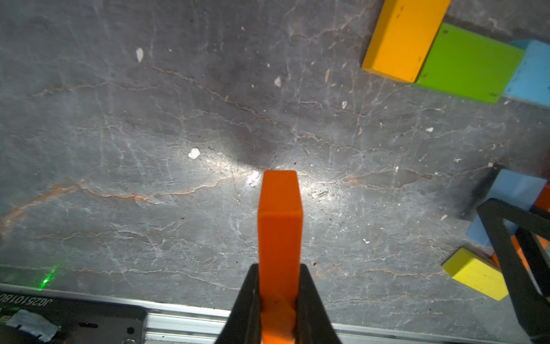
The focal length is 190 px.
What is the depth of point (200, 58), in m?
0.111
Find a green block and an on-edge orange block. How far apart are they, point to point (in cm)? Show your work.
Green block: pixel (470, 63), depth ≈ 11.3 cm
On-edge orange block: pixel (409, 20), depth ≈ 10.2 cm
Offset in the image plane ≈ 4.7 cm
Depth offset = 11.3 - 10.2 = 1.1 cm
Straight-line distance = √(offset in the image plane² + depth offset²) = √(4.7² + 1.1²) = 4.8 cm
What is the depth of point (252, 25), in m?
0.107
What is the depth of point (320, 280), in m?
0.194
